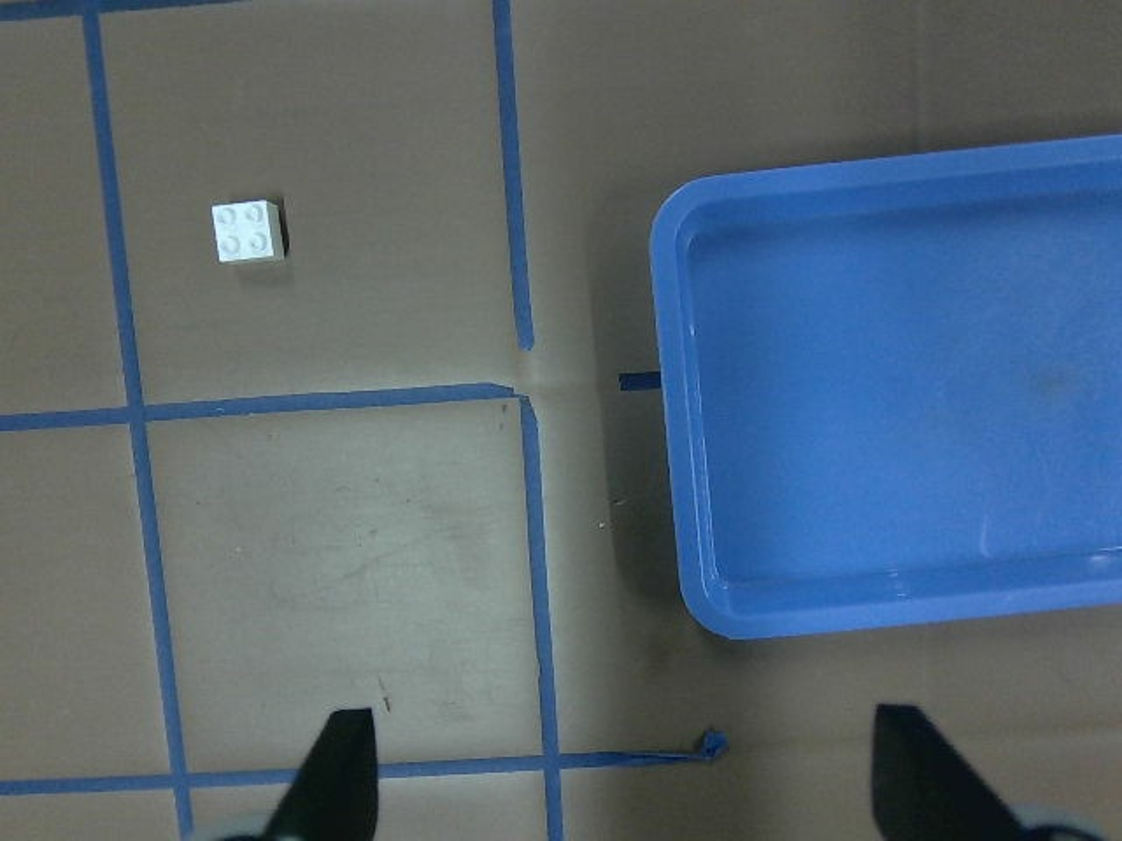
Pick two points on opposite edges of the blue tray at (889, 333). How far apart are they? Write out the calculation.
Actual size ≈ 26.6 cm
Edge pixels: (882, 159), (924, 621)
Size in pixels = √((924 - 882)² + (621 - 159)²) = 464 px
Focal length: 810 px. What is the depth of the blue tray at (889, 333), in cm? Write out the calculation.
Depth = focal length · actual size / size in pixels = 810 · 26.6 / 464 = 46.4 cm
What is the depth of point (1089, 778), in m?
0.515
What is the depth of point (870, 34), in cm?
46.9
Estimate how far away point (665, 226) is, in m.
0.452
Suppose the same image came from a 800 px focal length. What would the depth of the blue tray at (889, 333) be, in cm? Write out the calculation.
Depth = focal length · actual size / size in pixels = 800 · 26.6 / 464 = 45.9 cm
